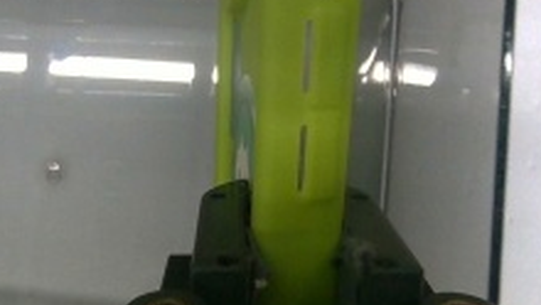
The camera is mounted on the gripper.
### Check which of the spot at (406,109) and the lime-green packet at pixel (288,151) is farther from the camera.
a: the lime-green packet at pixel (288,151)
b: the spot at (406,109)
b

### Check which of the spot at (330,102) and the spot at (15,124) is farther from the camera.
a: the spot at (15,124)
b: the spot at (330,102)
a

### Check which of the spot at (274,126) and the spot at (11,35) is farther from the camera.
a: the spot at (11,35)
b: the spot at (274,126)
a

